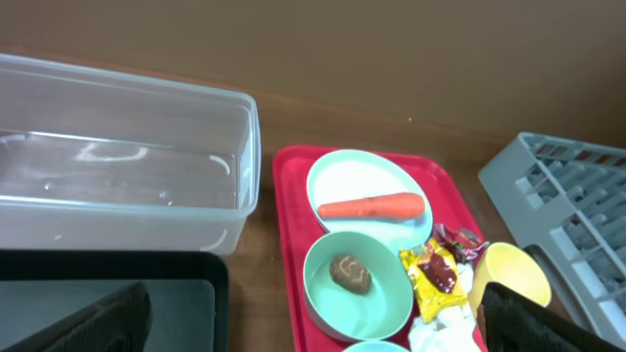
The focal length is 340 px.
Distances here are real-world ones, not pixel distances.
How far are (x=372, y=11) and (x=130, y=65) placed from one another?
0.392m

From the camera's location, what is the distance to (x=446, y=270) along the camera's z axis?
352mm

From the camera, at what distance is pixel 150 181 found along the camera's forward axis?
16.30 inches

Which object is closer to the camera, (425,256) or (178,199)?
(425,256)

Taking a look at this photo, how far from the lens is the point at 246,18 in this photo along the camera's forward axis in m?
0.511

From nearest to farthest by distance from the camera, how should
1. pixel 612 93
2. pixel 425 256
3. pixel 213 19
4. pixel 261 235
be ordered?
pixel 425 256 → pixel 261 235 → pixel 213 19 → pixel 612 93

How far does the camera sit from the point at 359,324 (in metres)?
0.361

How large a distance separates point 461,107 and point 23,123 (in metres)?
0.702

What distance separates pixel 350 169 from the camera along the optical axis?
1.704 feet

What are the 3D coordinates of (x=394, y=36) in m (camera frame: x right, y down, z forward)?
(0.134, -0.229, 0.554)

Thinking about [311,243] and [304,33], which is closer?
[311,243]

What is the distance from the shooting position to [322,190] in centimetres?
47.7

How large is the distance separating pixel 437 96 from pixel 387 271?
0.408 metres

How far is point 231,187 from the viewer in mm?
443

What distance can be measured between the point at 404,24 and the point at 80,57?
1.671 feet

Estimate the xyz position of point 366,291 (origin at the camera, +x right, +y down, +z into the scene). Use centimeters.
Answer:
(6.0, 12.9, 37.7)

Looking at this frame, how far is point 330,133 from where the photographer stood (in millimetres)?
579

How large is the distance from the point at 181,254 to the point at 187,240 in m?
0.014

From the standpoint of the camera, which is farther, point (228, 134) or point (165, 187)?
point (228, 134)

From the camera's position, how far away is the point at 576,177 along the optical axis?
0.626m

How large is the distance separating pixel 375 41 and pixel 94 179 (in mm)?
451

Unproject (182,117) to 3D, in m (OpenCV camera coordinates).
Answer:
(-0.162, -0.073, 0.428)

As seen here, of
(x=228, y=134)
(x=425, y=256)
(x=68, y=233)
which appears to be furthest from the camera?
(x=228, y=134)
